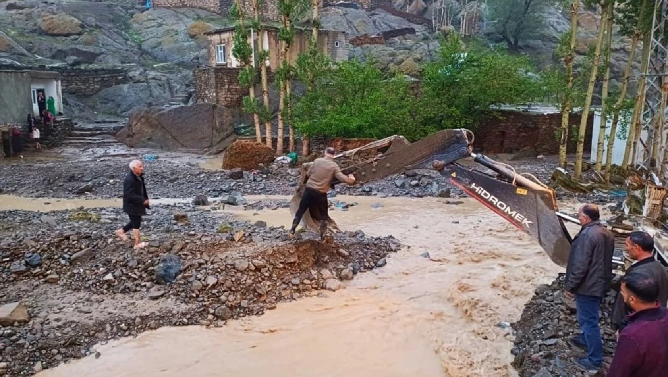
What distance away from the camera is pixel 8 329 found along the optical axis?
6129 mm

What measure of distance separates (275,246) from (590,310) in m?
4.73

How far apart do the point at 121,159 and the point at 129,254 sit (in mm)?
14168

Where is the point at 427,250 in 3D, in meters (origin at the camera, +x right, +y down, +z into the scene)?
(1.79, 1.19, 9.85)

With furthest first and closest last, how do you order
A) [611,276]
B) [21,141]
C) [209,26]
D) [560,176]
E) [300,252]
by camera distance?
[209,26]
[21,141]
[560,176]
[300,252]
[611,276]

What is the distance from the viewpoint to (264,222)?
11.0m

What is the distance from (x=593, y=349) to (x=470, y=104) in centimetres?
1798

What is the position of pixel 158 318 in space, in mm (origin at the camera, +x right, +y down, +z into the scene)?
(-2315, 1708, 6773)

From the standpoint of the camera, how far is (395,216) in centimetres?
1241

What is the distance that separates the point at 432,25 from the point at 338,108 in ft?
92.1

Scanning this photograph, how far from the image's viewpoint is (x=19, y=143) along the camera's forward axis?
2178 cm

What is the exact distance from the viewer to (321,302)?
7465 millimetres

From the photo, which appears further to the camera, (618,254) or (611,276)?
(618,254)

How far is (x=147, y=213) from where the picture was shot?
11891 millimetres

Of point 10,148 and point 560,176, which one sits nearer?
point 560,176

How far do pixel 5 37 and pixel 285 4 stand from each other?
21.7m

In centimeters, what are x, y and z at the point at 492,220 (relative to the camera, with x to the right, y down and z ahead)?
(376, 76, 1218)

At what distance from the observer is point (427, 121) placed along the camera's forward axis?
835 inches

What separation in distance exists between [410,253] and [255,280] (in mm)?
3310

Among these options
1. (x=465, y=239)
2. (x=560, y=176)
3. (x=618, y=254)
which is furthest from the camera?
(x=560, y=176)

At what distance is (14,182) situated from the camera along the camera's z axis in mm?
16000

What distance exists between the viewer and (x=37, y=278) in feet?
24.7

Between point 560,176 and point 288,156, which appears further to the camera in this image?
point 288,156
